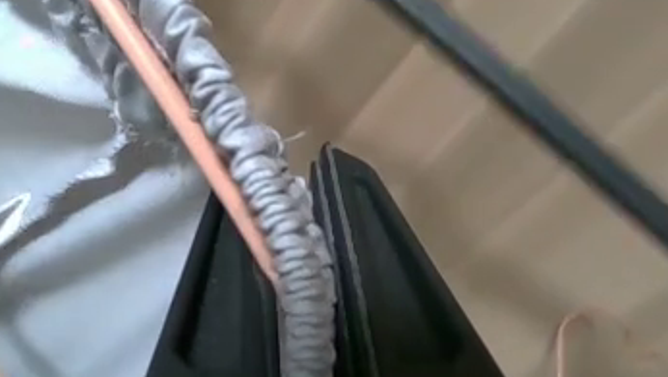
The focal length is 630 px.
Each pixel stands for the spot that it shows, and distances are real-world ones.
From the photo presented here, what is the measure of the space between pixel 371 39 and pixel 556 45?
18.5cm

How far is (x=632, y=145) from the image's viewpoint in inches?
25.11

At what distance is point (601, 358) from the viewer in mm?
765

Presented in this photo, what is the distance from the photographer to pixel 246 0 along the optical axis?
707 mm

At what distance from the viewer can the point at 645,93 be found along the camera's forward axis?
61.7 centimetres

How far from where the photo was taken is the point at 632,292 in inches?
28.92

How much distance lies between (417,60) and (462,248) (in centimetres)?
22.4

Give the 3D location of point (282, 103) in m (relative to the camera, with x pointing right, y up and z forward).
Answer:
(-0.064, 0.103, 0.764)

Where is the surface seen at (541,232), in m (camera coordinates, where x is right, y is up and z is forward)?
(0.220, -0.048, 0.712)

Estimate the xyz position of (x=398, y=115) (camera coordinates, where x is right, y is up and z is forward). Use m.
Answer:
(0.070, 0.082, 0.724)

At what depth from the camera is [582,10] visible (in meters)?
0.606

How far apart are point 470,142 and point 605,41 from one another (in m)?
0.159

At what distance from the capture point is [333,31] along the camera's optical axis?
0.698 metres

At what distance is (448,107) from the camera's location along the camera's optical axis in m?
0.696

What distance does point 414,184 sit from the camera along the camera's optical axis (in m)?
0.746
